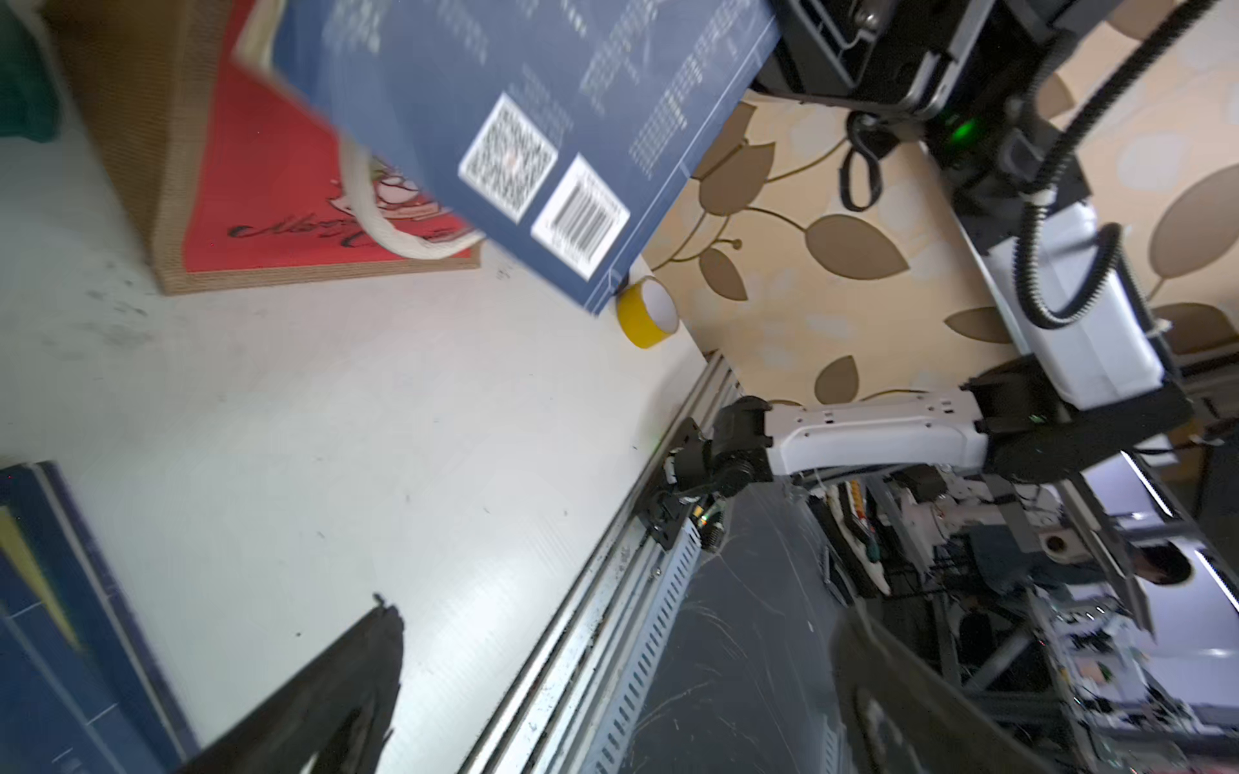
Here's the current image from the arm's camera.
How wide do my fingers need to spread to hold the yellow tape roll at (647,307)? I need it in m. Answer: 0.088
